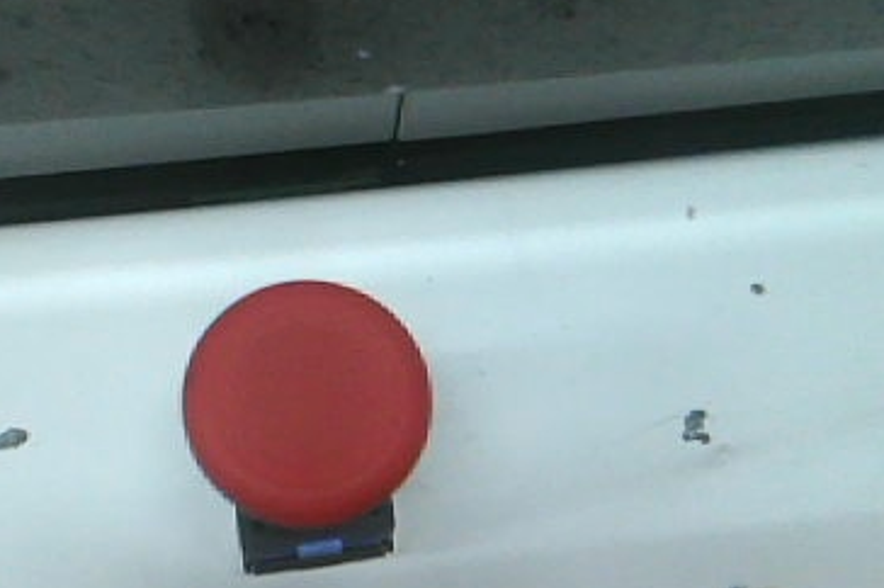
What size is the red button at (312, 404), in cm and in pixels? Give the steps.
Physical size ~ 3.8 cm
Edge pixels: (185, 404), (431, 404)
Apparent size = 431 - 185 = 246 px
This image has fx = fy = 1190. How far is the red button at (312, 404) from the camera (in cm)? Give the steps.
Distance = focal length * physical size / apparent size = 1190 * 3.8 / 246 = 18.4 cm
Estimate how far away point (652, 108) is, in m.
0.268
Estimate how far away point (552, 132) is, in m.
0.274
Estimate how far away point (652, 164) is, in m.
0.276
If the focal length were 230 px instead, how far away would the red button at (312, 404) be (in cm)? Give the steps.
Distance = focal length * physical size / apparent size = 230 * 3.8 / 246 = 3.6 cm
